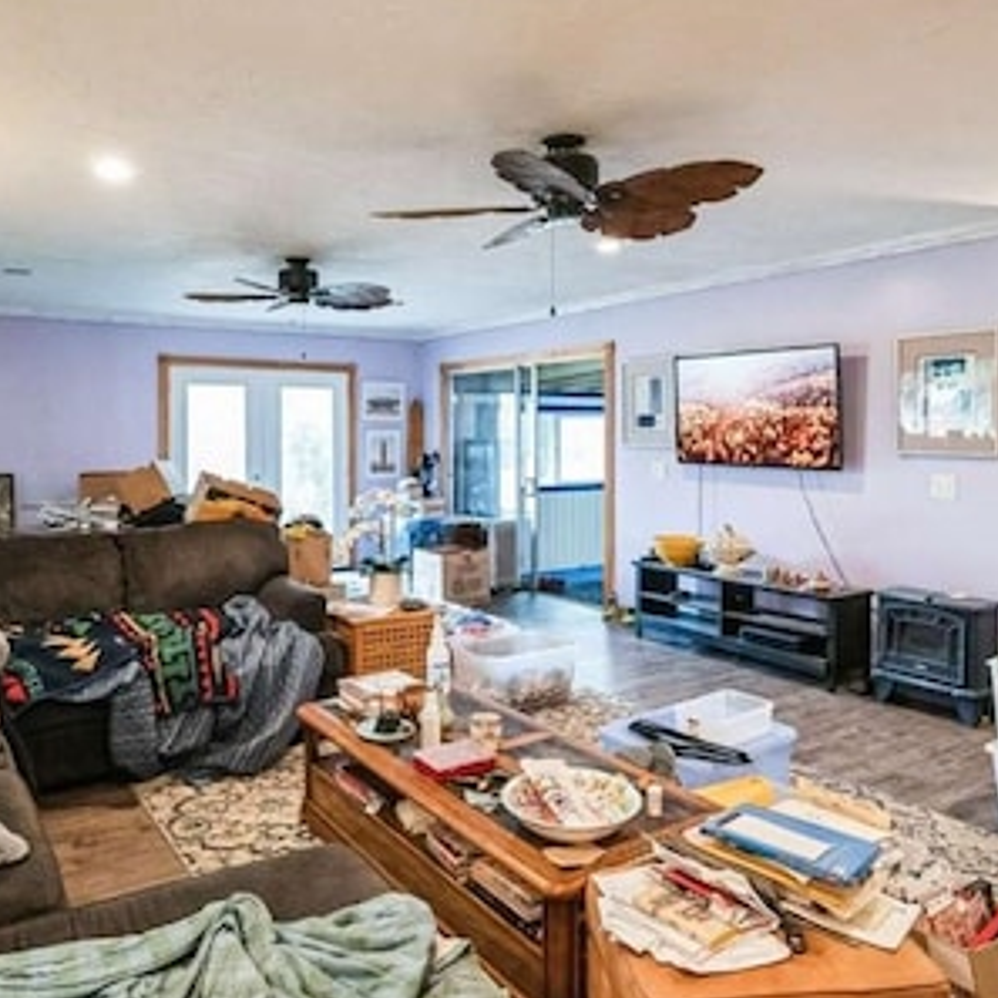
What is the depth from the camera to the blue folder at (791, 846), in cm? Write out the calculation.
Opposite edges: (700, 826), (875, 868)
Physical span across the line of sight ≈ 36.0 cm
Span in the image = √((875 - 700)² + (868 - 826)²) = 180 px
Focal length ≈ 900 px
Distance = focal length × physical span / span in the image = 900 × 36.0 / 180 = 180.0 cm
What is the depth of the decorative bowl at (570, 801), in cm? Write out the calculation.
Opposite edges: (500, 805), (642, 805)
Physical span across the line of sight ≈ 33.1 cm
Span in the image = 642 - 500 = 142 px
Distance = focal length × physical span / span in the image = 900 × 33.1 / 142 = 209.8 cm
